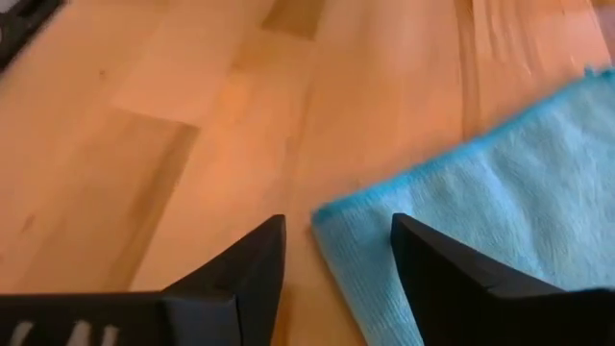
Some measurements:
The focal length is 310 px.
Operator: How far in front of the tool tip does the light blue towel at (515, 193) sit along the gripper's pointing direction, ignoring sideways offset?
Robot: I'd say 3.2 centimetres.
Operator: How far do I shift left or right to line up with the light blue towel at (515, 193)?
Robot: 8.2 centimetres to the right.
